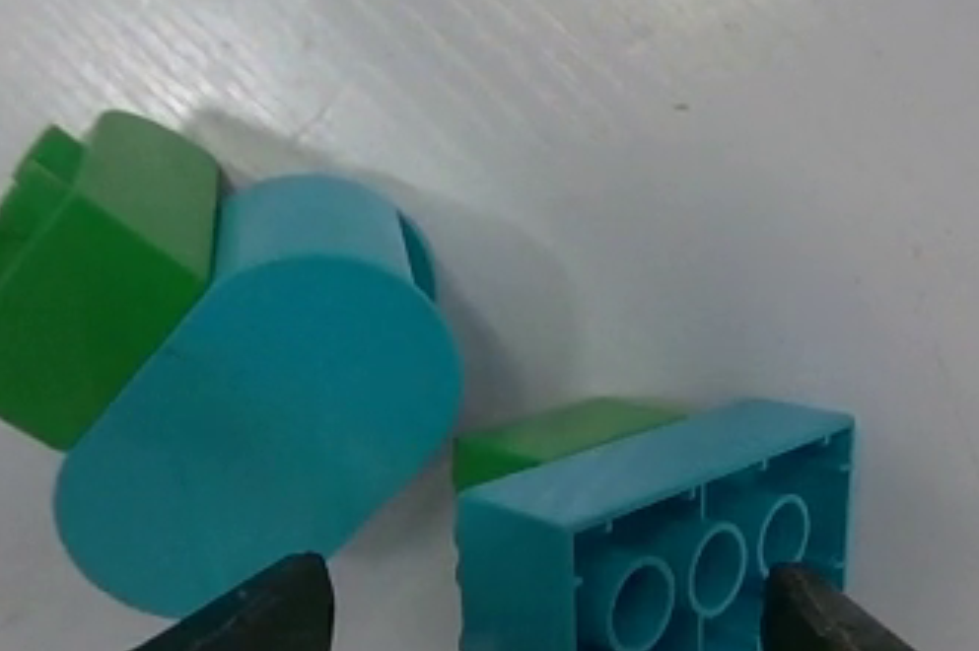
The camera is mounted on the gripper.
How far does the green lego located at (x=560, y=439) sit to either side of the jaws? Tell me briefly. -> 0.002 m right, roughly.
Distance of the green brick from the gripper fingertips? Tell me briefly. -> 0.070 m, roughly.
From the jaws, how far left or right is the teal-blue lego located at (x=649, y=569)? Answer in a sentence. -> My estimate is 0.014 m right.
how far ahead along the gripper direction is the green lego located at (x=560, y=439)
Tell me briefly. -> About 0.027 m.
